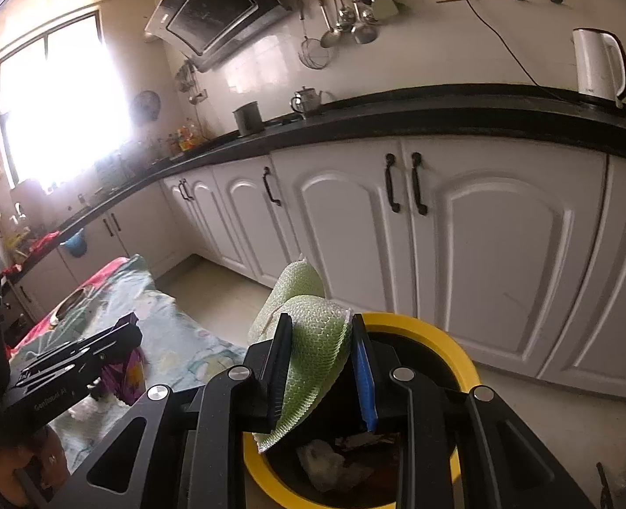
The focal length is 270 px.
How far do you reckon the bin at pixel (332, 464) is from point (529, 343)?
~21.0 inches

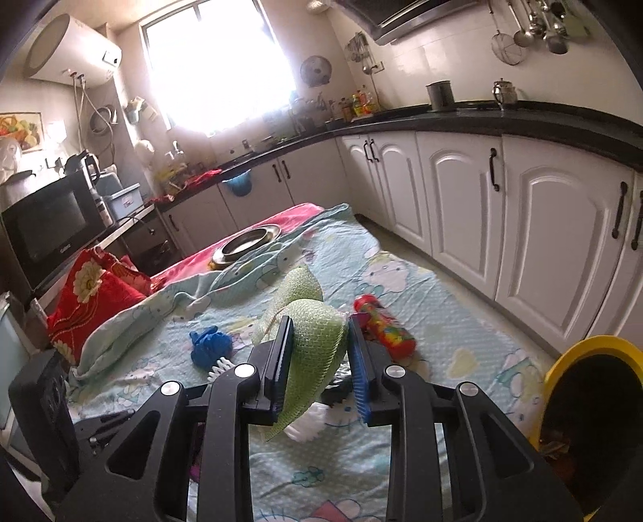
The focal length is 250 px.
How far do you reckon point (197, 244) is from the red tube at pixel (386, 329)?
~62.7 inches

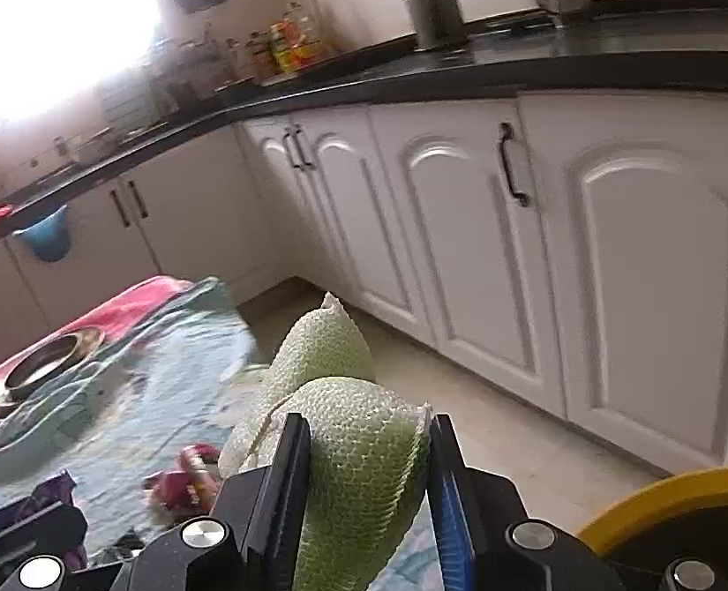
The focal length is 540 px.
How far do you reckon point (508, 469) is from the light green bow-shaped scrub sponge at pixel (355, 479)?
~39.6 inches

